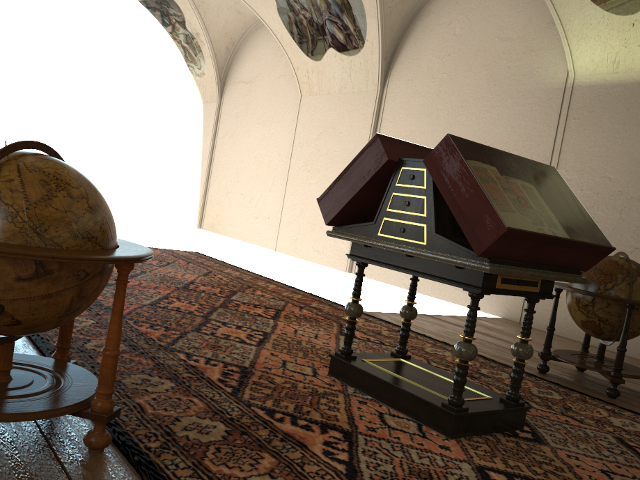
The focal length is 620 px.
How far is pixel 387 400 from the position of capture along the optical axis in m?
4.47

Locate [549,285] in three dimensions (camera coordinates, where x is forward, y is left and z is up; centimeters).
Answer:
(439, -163, -32)

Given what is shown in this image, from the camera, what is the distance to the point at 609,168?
9.51 meters

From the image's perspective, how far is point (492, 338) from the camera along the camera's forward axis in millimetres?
8390

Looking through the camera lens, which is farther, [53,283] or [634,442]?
[634,442]

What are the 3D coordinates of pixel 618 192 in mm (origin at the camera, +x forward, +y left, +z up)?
(9360, -4508, 716)

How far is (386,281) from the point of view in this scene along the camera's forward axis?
13.2 meters

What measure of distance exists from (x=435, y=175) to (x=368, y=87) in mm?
10630

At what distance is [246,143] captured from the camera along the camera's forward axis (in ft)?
61.0

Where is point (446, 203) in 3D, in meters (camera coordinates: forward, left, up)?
(4.25, -0.87, 0.25)

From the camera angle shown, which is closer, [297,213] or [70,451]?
[70,451]

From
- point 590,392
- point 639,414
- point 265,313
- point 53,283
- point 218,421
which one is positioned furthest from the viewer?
point 265,313

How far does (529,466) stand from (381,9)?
11.1m

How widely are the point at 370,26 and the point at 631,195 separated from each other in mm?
6774

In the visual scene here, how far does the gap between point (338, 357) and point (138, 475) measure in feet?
7.60

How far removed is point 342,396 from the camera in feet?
14.9

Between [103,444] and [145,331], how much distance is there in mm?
2492

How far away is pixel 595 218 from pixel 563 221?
6077 millimetres

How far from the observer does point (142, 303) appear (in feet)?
21.7

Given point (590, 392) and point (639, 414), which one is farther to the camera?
point (590, 392)

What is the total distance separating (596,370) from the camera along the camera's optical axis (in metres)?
6.21

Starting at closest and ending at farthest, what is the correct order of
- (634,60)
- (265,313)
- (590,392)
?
1. (590,392)
2. (265,313)
3. (634,60)

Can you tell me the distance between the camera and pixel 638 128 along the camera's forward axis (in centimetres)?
922
